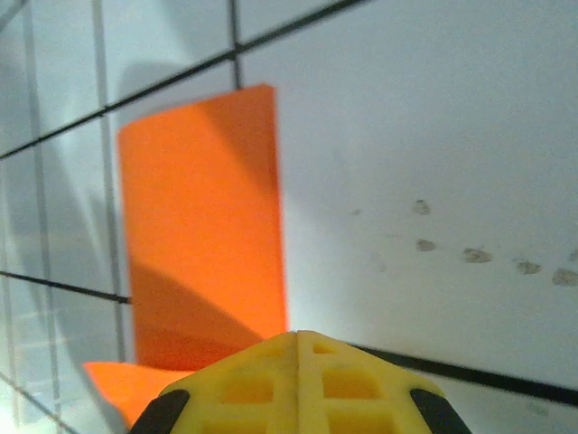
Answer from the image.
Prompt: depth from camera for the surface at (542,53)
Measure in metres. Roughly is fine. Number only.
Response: 0.07

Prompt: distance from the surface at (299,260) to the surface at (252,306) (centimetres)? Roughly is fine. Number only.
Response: 3

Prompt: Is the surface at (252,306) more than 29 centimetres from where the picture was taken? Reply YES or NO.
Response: NO

